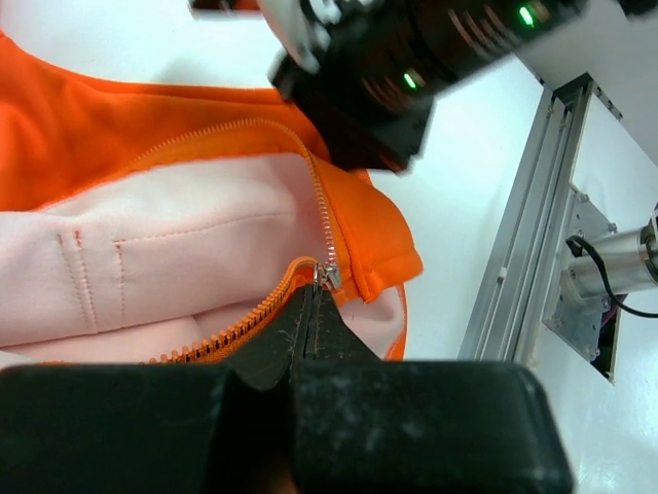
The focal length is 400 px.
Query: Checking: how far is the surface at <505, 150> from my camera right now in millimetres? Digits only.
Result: 469
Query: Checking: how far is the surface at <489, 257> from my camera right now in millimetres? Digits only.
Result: 411
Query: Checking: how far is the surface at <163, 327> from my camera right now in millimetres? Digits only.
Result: 226
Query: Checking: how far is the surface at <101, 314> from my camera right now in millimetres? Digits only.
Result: 205
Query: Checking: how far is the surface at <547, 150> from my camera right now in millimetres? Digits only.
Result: 515
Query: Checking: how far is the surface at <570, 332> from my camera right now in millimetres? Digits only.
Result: 428
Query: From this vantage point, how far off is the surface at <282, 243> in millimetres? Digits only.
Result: 231
